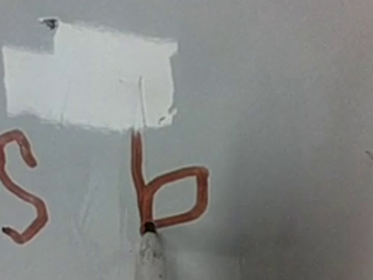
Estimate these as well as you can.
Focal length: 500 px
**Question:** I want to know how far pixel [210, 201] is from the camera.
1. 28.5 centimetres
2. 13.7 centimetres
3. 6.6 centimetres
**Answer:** 2

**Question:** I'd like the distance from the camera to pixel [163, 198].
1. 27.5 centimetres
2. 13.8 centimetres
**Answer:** 2

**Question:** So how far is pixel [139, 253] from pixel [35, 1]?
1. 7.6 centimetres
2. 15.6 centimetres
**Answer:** 1

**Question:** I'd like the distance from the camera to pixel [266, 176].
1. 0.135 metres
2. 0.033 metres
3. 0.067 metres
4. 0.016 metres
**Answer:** 1

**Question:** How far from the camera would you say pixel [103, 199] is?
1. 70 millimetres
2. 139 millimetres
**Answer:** 2

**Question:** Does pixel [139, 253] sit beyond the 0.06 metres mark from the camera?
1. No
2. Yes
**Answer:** 2

